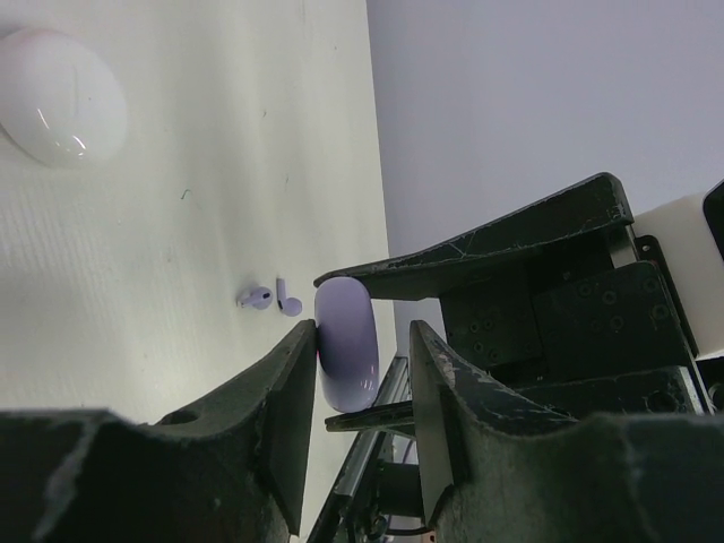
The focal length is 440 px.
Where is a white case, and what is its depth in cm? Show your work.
Pixel: (59, 96)
Endpoints: (63, 34), (63, 165)
Span in pixels = 165 - 34 = 131 px
Actual span ≈ 4.6 cm
Depth = focal length × actual span / span in pixels = 440 × 4.6 / 131 = 15.5 cm
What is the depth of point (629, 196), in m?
0.694
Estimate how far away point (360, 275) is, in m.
0.172
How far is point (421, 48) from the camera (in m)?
0.713
